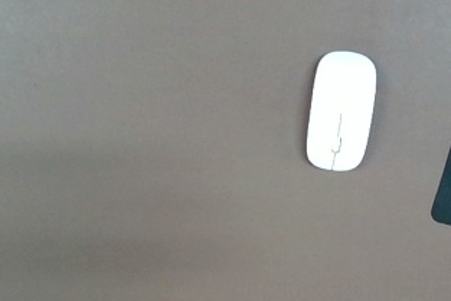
[request] how long is the thing, the mouse
Reply in plain English. Answer 'n/a' if you can't see it.
[reply] Around 111 millimetres long.
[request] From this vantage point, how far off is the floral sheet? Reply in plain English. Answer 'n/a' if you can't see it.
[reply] n/a
